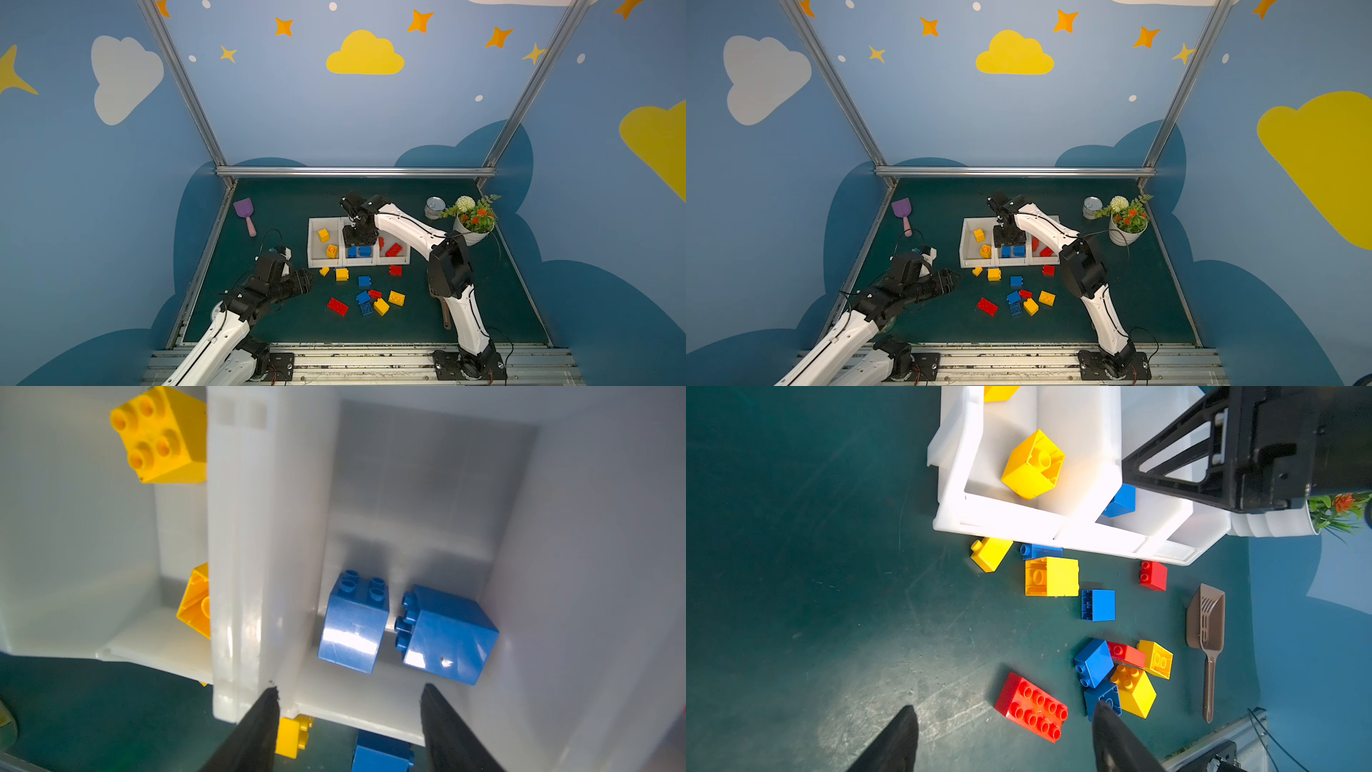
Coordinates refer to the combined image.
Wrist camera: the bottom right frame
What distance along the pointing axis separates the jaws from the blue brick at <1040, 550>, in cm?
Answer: 15.0 centimetres
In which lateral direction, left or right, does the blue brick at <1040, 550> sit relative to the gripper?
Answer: right
